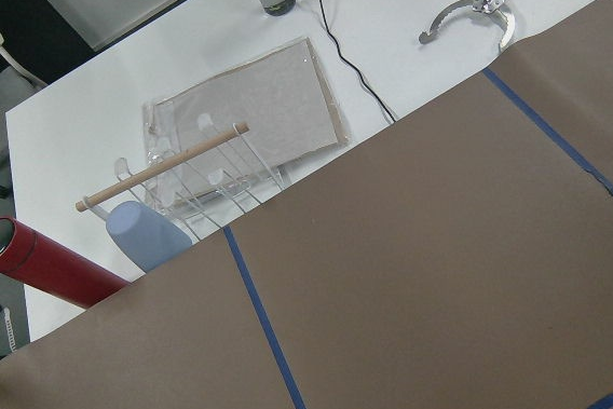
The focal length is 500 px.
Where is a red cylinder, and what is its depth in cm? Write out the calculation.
Position in the image: (35, 260)
Endpoints: (42, 290), (65, 247)
Size in pixels = √((65 - 42)² + (290 - 247)²) = 49 px
Physical size ≈ 5.9 cm
Distance from the camera = focal length × physical size / size in pixels = 500 × 5.9 / 49 = 60.2 cm
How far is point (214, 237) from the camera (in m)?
0.661
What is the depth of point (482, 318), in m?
0.516
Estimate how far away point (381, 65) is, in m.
0.862
